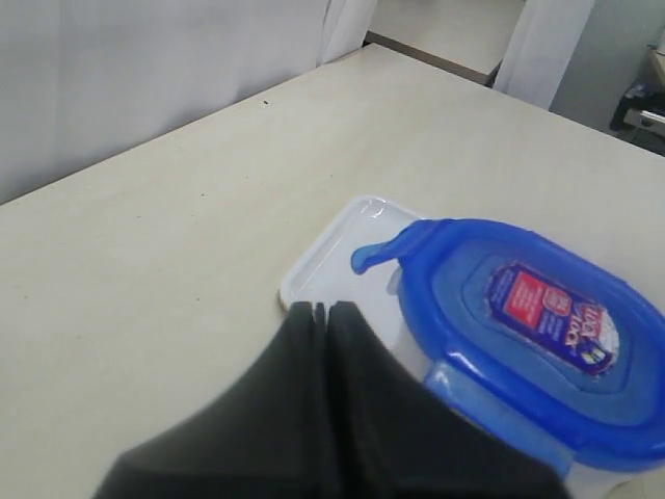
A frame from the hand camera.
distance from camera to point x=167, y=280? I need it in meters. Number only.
0.364
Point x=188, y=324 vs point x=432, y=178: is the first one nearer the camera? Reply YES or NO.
YES
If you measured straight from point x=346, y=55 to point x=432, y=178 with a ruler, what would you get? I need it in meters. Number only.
0.386
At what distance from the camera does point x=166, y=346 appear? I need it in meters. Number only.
0.319
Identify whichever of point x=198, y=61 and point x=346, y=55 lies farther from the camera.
point x=346, y=55
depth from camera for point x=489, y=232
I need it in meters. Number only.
0.172
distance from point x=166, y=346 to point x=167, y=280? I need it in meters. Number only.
0.059
